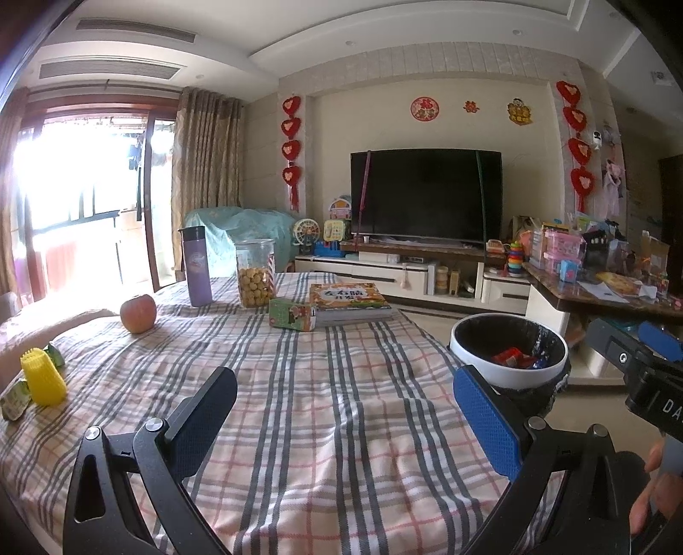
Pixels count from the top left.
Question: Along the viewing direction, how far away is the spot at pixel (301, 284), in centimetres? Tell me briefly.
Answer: In this image, the depth of the spot at pixel (301, 284) is roughly 74.0 cm.

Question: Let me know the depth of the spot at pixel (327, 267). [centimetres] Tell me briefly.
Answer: The depth of the spot at pixel (327, 267) is 213.4 cm.

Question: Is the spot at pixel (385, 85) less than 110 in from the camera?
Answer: yes

